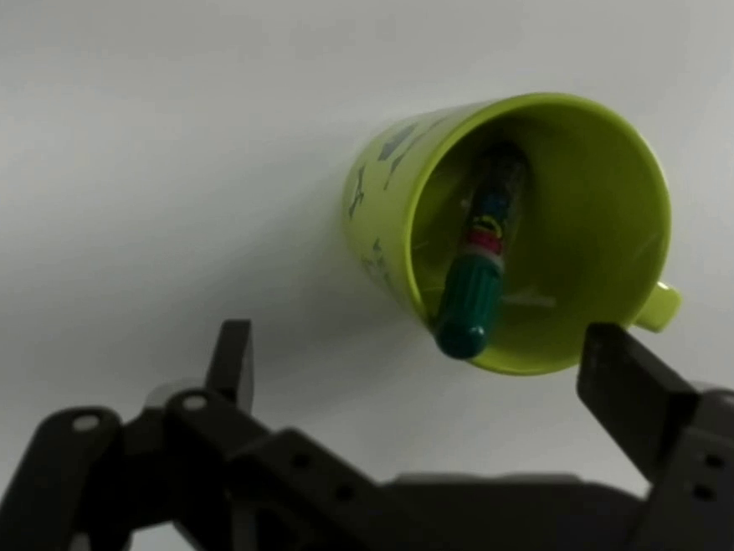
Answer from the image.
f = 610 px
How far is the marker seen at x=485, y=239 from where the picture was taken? The camera is 20.7 cm from the marker seen at x=485, y=239.
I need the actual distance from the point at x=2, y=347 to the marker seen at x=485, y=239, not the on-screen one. It's about 20.4 cm.
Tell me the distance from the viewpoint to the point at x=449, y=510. Roughly 9.2 cm.
